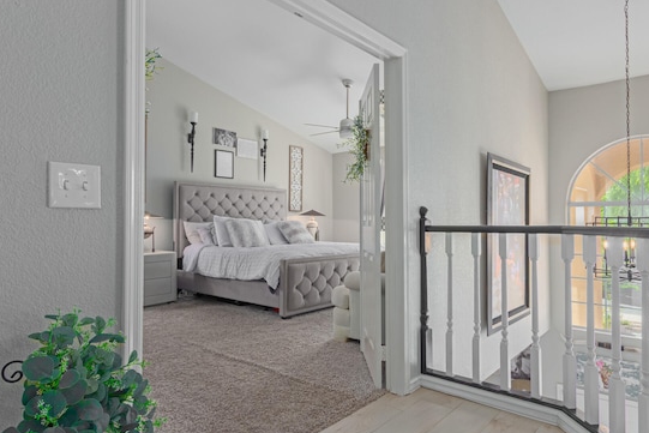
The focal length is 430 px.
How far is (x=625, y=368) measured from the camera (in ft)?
17.2

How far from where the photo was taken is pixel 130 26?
51.1 inches

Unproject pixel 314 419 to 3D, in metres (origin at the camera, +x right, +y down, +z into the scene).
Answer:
(-0.05, 1.03, 2.18)

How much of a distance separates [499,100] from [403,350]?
2.69 metres

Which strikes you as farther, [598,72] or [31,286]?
[598,72]

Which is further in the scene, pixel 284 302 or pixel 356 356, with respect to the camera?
pixel 284 302

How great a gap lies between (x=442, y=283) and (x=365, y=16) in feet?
5.70

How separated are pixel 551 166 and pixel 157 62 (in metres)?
5.31

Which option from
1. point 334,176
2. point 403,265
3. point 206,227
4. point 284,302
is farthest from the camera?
point 334,176

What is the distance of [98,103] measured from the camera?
1.26m

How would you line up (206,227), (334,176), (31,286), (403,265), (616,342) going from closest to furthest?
(31,286) → (616,342) → (403,265) → (206,227) → (334,176)

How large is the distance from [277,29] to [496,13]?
215 cm

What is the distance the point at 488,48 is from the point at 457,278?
6.80ft

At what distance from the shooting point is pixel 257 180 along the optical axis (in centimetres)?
678

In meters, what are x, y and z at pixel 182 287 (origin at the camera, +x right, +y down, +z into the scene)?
(-1.80, 0.91, 5.61)

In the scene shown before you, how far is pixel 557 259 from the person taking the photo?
219 inches

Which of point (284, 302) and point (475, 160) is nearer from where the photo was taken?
point (475, 160)

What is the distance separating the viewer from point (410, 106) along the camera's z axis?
2570 millimetres

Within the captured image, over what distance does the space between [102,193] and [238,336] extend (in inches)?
108

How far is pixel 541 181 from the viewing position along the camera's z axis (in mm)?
5329

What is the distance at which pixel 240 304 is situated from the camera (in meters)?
5.22

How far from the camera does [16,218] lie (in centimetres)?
111

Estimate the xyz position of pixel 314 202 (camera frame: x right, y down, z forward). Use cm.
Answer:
(-16, -26, 769)
